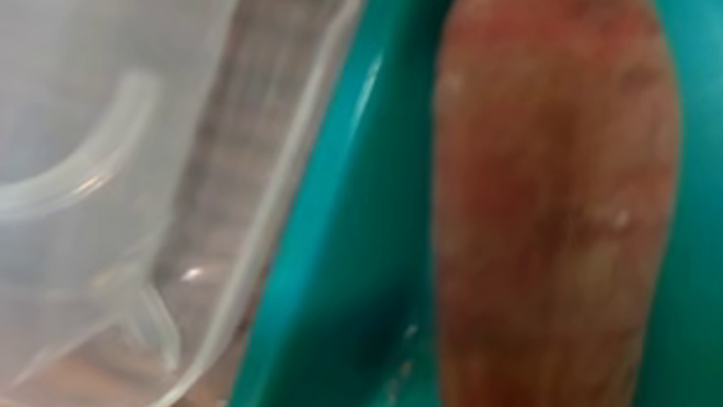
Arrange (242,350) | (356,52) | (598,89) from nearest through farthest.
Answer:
(598,89), (356,52), (242,350)

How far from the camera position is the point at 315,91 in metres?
0.104

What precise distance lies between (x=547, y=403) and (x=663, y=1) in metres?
0.052

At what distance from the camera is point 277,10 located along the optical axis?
10.4 centimetres

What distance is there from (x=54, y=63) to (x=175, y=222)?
0.029 metres

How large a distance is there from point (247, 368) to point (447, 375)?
0.031 meters

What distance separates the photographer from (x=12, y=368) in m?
0.130

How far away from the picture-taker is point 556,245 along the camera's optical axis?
78 millimetres

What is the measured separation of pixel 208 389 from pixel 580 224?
0.227ft

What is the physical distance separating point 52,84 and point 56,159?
0.036 ft

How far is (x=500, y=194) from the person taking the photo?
3.09 inches

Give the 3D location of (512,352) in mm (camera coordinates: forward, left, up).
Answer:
(83, -17, -17)

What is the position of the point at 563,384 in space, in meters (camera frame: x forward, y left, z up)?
(0.083, -0.023, -0.021)

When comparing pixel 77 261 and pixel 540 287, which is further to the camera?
pixel 77 261

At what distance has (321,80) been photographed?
10.3 cm

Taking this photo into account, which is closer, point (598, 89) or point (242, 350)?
point (598, 89)

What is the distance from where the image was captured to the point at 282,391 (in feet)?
0.345

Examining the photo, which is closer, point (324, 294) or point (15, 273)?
point (324, 294)

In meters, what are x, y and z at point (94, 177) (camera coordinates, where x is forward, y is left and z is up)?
(0.119, 0.038, 0.004)

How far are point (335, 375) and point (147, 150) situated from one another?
0.042 meters

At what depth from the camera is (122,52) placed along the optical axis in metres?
0.115

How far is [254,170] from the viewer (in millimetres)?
109

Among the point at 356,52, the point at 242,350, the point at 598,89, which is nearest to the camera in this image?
the point at 598,89
